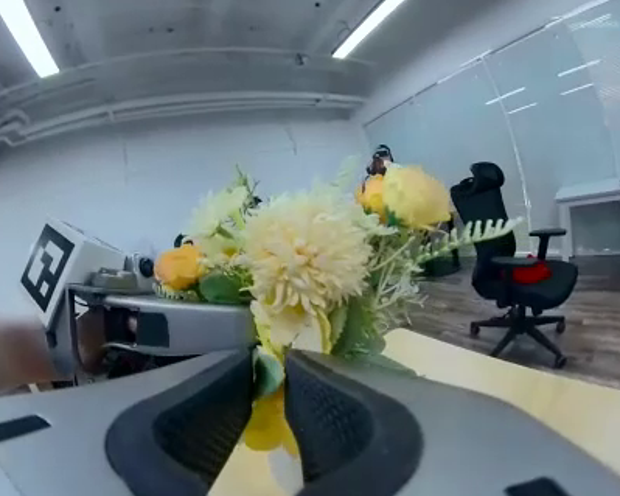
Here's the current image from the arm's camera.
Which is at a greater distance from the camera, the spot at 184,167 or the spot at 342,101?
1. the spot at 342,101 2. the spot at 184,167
1
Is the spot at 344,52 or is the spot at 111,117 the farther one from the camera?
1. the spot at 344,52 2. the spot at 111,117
1
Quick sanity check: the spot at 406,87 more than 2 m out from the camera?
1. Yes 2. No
1
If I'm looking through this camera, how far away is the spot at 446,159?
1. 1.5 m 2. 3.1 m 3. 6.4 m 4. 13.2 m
2
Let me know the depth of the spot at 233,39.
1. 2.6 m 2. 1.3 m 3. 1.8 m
1
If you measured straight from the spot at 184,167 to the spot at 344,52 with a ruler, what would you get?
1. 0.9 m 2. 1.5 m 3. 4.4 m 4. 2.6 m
4
